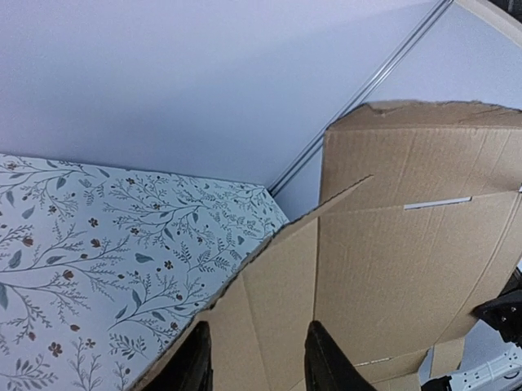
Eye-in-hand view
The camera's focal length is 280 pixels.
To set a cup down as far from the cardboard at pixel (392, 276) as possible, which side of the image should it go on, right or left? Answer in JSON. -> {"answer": "left"}
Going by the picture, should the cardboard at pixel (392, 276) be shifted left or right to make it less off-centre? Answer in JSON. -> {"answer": "left"}
